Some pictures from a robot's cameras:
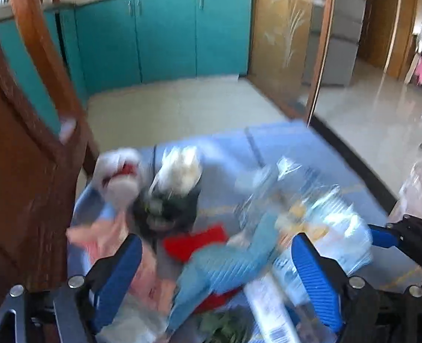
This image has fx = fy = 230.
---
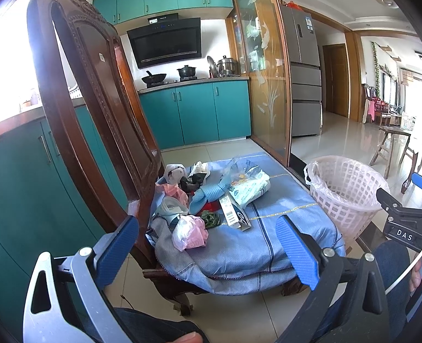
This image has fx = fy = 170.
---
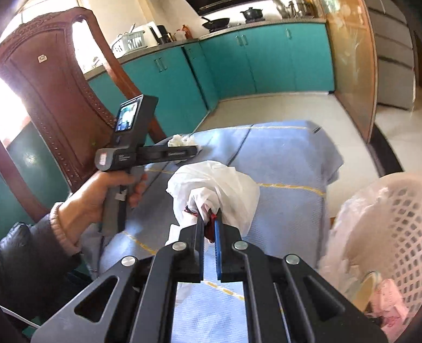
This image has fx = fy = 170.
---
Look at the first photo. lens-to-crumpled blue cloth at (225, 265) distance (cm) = 16.0
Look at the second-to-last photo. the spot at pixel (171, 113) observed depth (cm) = 178.9
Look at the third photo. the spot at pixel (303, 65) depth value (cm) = 115.4
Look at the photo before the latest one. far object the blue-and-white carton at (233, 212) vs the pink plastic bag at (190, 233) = blue-and-white carton
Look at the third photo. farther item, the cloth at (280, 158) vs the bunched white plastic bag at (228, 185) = cloth
